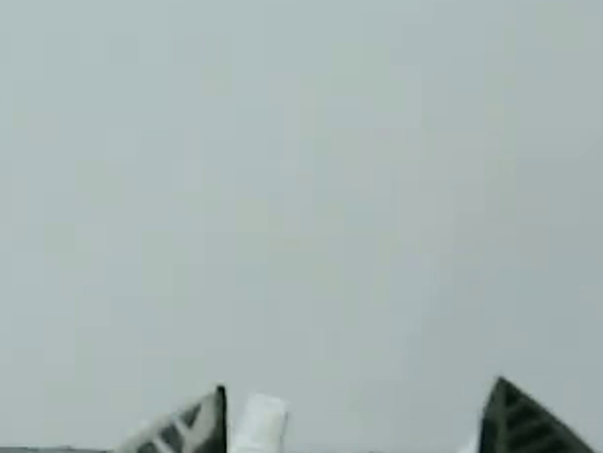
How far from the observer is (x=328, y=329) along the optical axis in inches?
24.62

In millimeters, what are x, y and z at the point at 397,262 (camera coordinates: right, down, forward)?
(67, 25, 615)

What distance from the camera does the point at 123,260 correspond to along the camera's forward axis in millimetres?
582

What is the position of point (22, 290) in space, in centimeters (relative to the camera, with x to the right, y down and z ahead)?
(-18.1, 4.2, 58.3)

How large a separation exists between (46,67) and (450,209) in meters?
0.27

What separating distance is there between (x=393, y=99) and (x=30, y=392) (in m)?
0.32

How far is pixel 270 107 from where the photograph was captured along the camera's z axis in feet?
1.81

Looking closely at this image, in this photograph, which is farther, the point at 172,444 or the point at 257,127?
the point at 257,127

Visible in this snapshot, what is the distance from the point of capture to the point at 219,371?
62.5 cm

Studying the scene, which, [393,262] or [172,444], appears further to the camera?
[393,262]

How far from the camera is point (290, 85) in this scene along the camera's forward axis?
54.7cm

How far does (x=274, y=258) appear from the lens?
593 mm

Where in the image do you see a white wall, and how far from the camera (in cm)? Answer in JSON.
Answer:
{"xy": [290, 77], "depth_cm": 54.4}

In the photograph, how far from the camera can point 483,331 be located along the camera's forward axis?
0.64m

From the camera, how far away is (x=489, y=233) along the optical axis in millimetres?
615

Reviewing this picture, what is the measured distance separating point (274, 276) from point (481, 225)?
0.485 feet

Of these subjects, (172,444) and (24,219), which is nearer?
(172,444)

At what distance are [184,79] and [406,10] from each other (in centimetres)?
13.9
